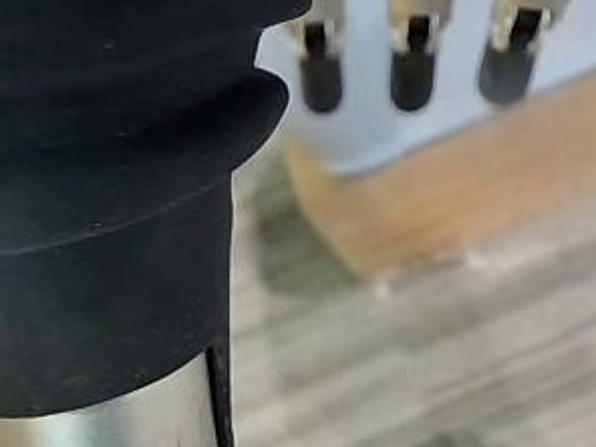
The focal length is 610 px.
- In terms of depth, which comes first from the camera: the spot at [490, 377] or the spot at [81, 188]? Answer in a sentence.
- The spot at [81, 188] is closer to the camera.
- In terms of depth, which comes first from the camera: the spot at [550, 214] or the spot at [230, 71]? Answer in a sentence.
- The spot at [230, 71] is closer to the camera.
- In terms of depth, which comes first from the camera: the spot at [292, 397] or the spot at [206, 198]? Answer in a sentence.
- The spot at [206, 198] is closer to the camera.
